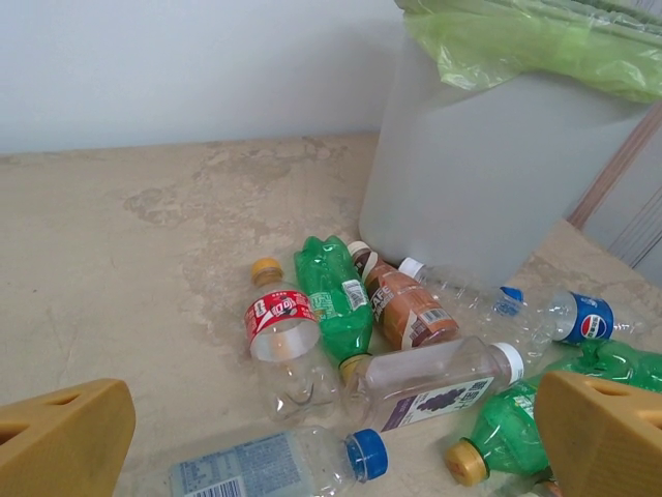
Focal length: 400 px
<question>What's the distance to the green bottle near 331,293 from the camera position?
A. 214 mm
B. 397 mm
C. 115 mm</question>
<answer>B</answer>
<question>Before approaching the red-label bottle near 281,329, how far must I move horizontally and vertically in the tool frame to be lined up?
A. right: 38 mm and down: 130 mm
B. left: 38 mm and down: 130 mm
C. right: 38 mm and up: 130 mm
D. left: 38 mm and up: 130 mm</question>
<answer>B</answer>
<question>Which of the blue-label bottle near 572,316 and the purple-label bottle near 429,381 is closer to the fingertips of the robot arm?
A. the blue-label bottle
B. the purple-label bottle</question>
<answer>B</answer>
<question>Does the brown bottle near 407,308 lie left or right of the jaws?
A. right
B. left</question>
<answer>A</answer>
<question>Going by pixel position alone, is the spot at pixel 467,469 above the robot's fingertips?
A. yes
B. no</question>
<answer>B</answer>
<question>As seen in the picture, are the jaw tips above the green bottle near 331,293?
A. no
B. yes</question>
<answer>A</answer>
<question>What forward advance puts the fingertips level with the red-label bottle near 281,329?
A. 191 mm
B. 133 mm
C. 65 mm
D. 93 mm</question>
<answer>A</answer>
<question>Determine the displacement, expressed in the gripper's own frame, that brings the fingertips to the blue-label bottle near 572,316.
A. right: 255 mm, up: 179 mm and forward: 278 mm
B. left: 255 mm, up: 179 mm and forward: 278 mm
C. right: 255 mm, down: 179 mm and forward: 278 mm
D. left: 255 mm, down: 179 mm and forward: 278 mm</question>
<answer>C</answer>
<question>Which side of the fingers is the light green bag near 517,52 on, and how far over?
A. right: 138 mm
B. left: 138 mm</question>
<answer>A</answer>
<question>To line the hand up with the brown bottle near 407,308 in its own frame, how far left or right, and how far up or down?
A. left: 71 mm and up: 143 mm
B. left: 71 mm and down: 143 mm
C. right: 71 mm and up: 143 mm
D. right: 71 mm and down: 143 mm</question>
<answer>D</answer>
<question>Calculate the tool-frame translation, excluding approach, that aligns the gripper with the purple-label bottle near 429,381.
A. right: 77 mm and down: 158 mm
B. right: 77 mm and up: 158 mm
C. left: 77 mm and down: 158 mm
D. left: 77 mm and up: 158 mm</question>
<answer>A</answer>
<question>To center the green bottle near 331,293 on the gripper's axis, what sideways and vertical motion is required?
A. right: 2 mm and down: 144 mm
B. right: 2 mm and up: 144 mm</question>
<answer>A</answer>
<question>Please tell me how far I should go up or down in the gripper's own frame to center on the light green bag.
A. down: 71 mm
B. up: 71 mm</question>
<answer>B</answer>
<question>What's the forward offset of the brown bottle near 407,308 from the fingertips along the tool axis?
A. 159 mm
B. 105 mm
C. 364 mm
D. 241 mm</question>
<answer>D</answer>
